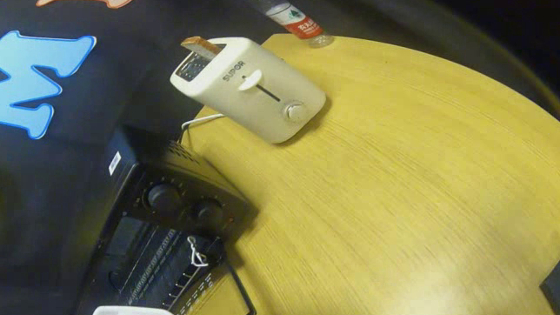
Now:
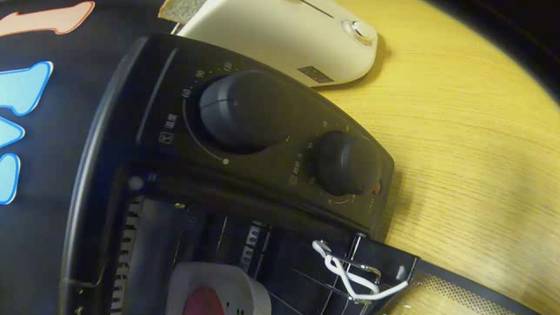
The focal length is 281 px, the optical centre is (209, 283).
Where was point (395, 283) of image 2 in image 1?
[215, 262]
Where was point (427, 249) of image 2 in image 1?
[249, 254]
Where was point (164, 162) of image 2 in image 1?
[133, 212]
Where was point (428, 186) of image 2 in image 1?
[268, 223]
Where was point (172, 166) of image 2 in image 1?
[136, 213]
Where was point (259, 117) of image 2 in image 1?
[166, 203]
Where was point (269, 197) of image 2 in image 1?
[168, 223]
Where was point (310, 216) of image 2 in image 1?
[187, 229]
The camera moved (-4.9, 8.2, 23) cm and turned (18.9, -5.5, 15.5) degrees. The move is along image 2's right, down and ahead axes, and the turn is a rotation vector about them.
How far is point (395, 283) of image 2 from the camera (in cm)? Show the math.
Same point in image 1: (215, 262)
Lens distortion: too large to triangulate
Estimated depth ≈ 12.6 cm
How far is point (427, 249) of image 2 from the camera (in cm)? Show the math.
Same point in image 1: (249, 254)
Lens distortion: too large to triangulate
Estimated depth ≈ 13.8 cm
